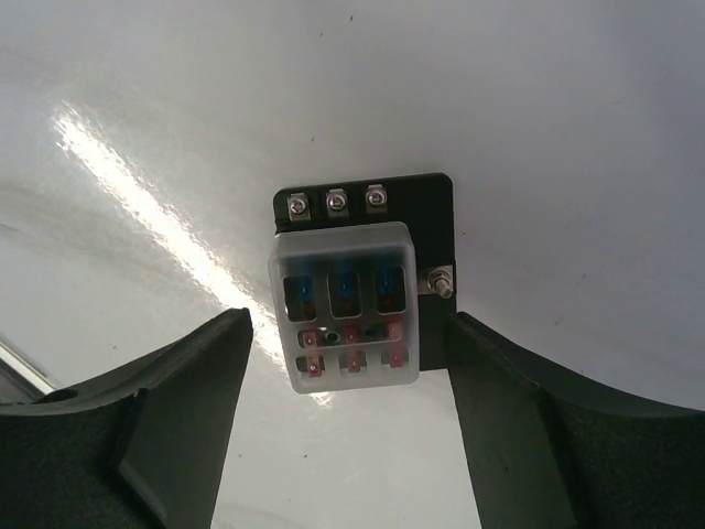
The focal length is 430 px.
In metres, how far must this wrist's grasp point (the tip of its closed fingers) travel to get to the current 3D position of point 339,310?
0.007

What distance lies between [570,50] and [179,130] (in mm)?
149

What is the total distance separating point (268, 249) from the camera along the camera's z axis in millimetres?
178

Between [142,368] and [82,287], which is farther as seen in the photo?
[82,287]

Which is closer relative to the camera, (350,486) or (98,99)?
(98,99)

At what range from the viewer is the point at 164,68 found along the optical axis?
0.16m

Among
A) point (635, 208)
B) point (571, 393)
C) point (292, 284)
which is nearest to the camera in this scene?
point (571, 393)

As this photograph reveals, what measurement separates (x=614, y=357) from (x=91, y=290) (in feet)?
0.77

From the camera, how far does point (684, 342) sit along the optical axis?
0.640 feet

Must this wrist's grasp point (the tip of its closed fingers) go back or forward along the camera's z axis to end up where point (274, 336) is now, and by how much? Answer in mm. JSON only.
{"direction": "forward", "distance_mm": 41}

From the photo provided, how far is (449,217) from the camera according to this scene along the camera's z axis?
173 millimetres

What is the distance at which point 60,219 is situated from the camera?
173mm

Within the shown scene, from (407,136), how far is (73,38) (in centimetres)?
12.6

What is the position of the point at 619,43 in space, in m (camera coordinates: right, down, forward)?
(0.097, -0.082, 0.157)

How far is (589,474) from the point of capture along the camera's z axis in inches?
2.41

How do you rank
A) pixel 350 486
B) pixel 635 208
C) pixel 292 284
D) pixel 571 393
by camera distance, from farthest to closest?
pixel 350 486 > pixel 635 208 > pixel 292 284 > pixel 571 393

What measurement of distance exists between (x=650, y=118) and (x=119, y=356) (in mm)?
242

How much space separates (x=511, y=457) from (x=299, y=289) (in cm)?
8.9

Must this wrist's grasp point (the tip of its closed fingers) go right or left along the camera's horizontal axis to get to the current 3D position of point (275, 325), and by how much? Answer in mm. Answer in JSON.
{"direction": "left", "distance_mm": 29}

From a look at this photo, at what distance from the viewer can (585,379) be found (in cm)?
8.6

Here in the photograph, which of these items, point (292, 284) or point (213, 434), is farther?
point (292, 284)

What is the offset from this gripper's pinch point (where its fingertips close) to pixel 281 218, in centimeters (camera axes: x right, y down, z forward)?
(-2.4, -3.7, 2.2)

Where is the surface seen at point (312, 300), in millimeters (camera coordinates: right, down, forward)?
(-15, 12, 155)

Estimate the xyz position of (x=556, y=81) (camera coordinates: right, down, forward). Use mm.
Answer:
(75, -70, 161)

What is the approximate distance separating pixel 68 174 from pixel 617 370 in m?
0.25

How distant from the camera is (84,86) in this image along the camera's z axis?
0.16 m

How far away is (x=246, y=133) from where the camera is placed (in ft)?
0.54
